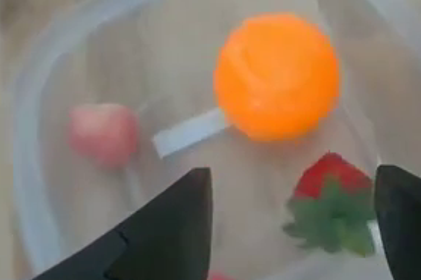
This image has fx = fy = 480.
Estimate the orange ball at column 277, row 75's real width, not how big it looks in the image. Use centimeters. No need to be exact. 5 centimeters
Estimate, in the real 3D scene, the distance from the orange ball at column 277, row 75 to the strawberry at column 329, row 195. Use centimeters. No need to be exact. 5 centimeters
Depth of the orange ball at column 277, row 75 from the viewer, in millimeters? 184 millimeters
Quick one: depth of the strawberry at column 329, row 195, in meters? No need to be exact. 0.18 meters
